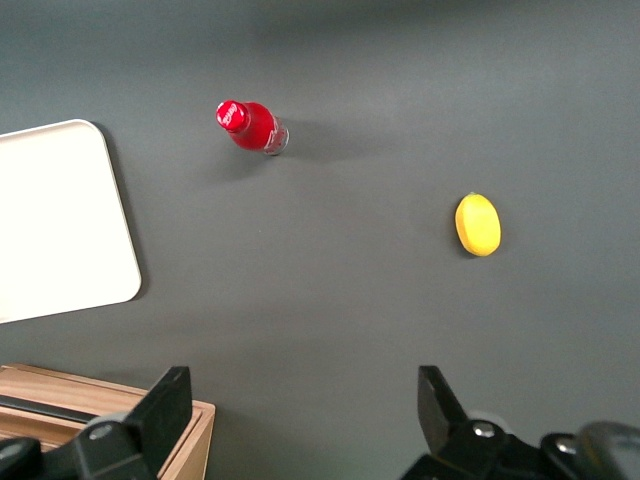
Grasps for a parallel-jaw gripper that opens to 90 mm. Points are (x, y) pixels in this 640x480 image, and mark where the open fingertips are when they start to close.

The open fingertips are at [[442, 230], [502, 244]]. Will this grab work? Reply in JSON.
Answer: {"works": true}

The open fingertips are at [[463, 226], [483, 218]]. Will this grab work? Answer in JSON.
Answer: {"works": false, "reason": "too_narrow"}

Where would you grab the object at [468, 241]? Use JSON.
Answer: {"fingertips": [[447, 231], [500, 216]]}

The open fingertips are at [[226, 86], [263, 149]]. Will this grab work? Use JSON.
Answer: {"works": true}

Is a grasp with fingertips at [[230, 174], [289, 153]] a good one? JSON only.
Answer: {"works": false, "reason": "misses"}

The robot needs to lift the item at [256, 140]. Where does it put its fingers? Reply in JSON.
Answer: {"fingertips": [[212, 134], [271, 109]]}

